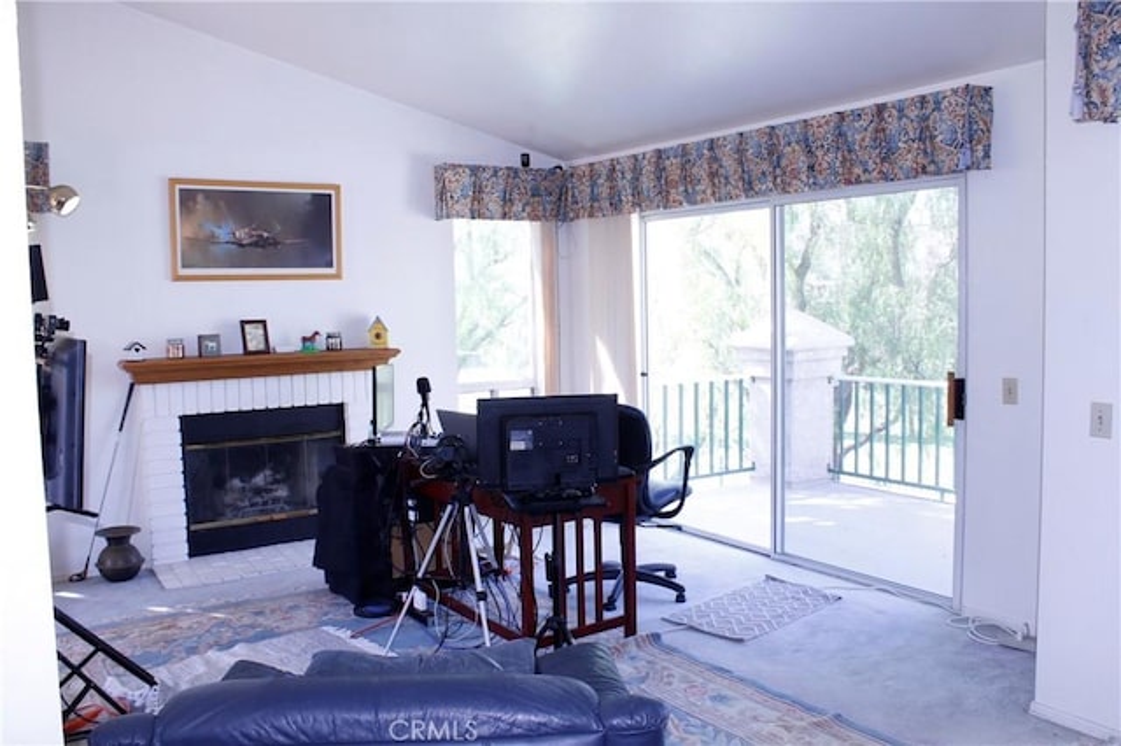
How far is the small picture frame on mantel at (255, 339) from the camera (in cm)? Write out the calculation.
Edge pixels: (255, 319), (255, 354)
Actual size ≈ 20.7 cm
Size in pixels = 354 − 319 = 35 px
Focal length ≈ 960 px
Distance from the camera = focal length × actual size / size in pixels = 960 × 20.7 / 35 = 567.8 cm
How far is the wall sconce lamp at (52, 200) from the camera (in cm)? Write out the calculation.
Edge pixels: (26, 201), (80, 200)
Actual size ≈ 23.7 cm
Size in pixels = √((80 − 26)² + (201 − 200)²) = 54 px
Distance from the camera = focal length × actual size / size in pixels = 960 × 23.7 / 54 = 421.3 cm
